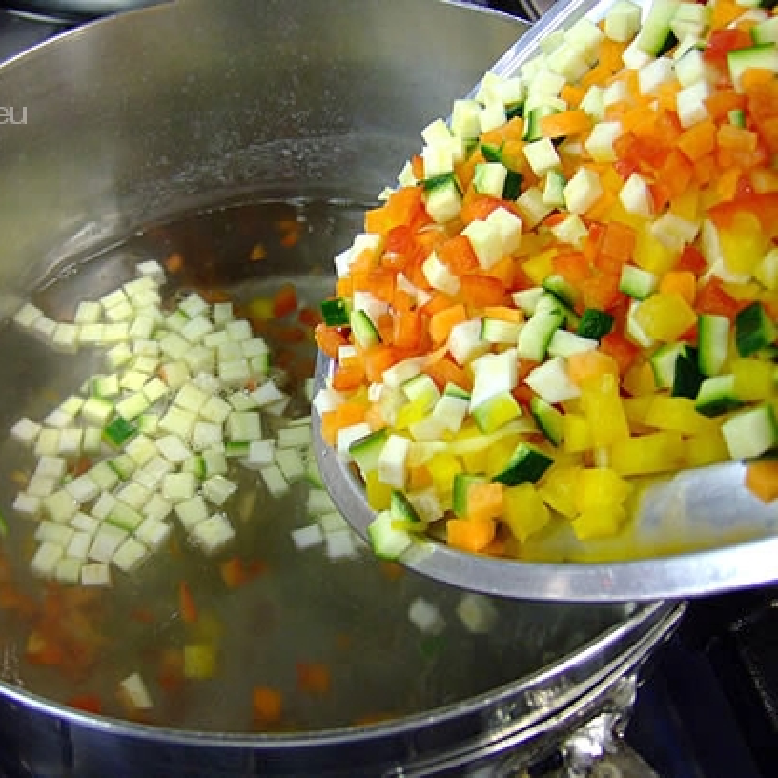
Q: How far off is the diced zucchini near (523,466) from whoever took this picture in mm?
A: About 296 mm from the camera.
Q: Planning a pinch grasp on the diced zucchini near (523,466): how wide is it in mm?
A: I'd estimate 8 mm.
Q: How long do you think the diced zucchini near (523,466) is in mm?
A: 11 mm, roughly.
